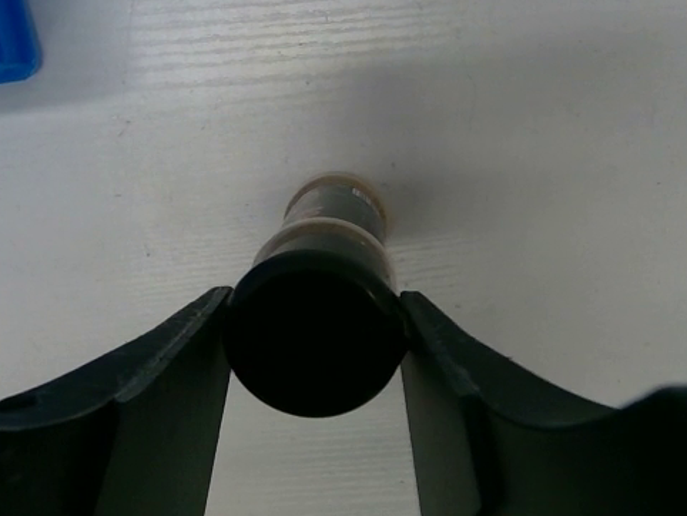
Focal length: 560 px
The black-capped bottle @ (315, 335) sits 12.3 cm from the camera.
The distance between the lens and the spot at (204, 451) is 11.8 cm.
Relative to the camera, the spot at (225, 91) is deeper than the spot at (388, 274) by 6.2 cm.
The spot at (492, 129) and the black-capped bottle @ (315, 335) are 12.3 cm apart.
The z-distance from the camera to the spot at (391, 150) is 21.0 cm.
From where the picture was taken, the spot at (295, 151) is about 21.1 cm away.
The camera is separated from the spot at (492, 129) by 20.7 cm.
